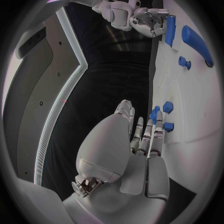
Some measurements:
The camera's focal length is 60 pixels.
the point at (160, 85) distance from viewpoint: 16 cm.
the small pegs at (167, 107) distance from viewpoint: 8 cm.
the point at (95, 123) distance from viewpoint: 72 cm.
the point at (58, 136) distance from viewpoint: 78 cm.
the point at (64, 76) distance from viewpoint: 98 cm.
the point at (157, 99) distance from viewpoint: 19 cm.
